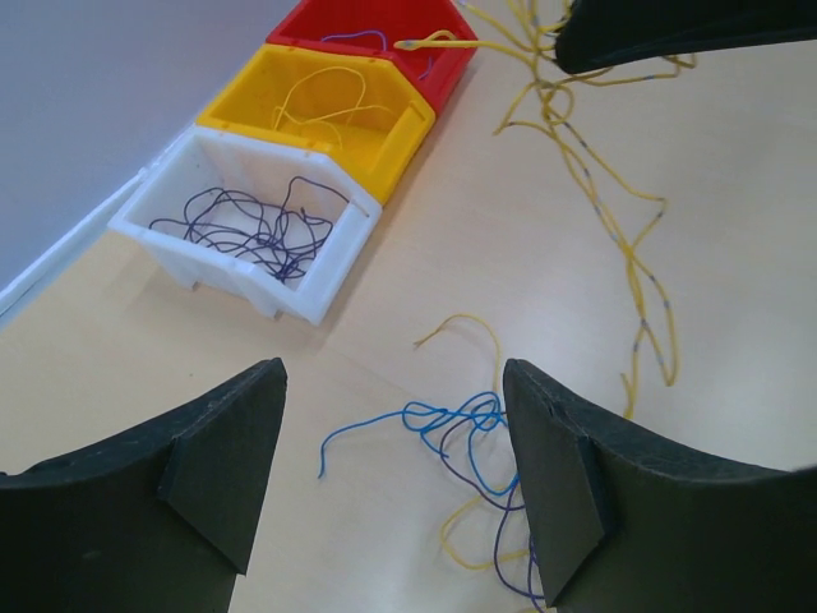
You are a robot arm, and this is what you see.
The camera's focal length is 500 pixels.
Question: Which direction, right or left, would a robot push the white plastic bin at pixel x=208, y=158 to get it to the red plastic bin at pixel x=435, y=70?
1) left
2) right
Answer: 2

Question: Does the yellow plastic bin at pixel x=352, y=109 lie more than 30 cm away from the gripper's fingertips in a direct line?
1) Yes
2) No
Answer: 1

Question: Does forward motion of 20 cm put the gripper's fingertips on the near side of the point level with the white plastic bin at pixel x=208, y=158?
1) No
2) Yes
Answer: 2

